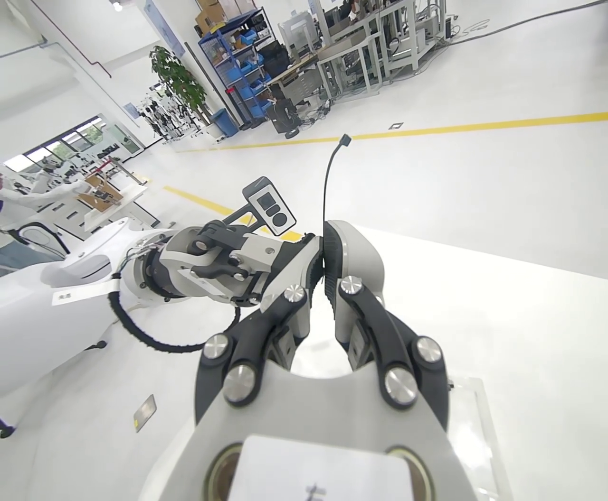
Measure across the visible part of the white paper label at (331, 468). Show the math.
Physical span ≈ 3.6 cm
Edges: (237, 468), (408, 468)
Span in pixels = 408 − 237 = 171 px
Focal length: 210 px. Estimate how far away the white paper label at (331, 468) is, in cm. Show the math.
Distance = focal length × physical span / span in pixels = 210 × 3.6 / 171 = 4.4 cm
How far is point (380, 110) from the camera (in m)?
2.731
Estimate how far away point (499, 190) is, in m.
1.287
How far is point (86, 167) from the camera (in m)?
4.922
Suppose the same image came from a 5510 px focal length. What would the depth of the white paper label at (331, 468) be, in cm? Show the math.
Distance = focal length × physical span / span in pixels = 5510 × 3.6 / 171 = 116.0 cm
